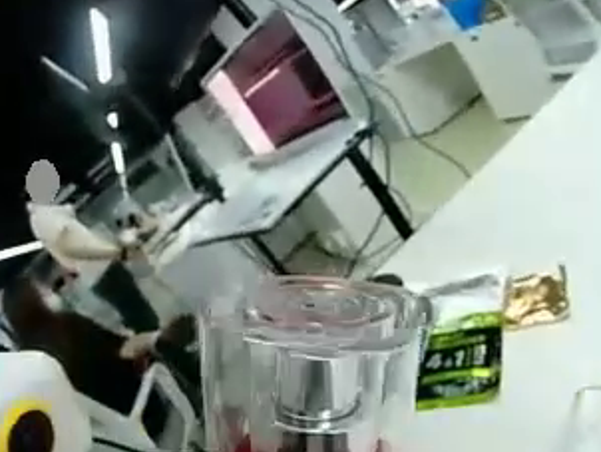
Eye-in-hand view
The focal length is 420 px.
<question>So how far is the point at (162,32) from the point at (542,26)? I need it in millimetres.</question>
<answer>Around 1661 millimetres</answer>
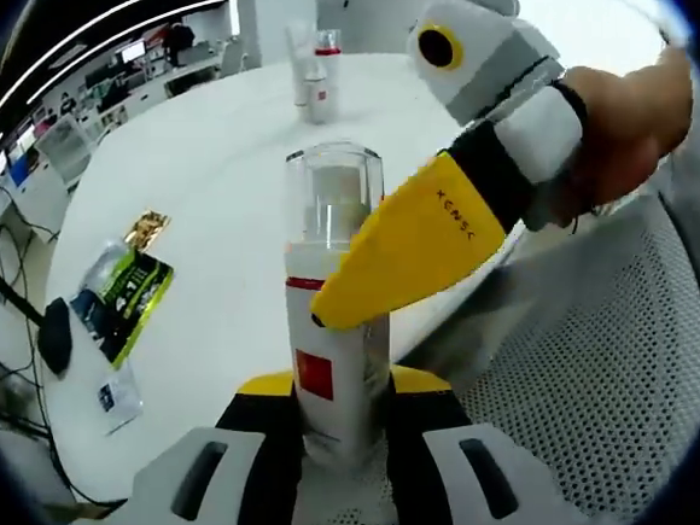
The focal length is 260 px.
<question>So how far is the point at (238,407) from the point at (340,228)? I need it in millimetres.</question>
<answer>Around 69 millimetres</answer>
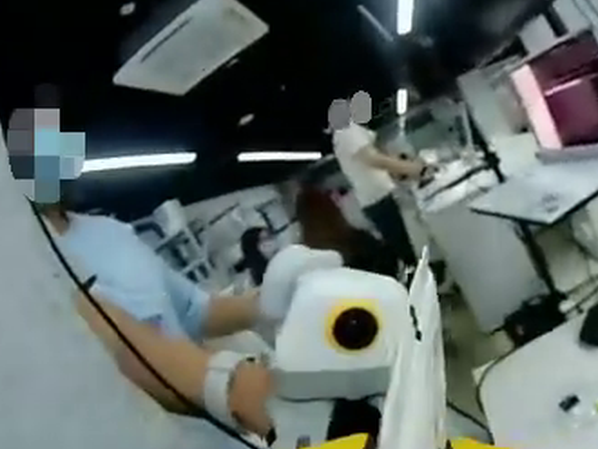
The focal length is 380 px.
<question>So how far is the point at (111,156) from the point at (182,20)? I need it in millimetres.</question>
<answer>Around 2014 millimetres</answer>
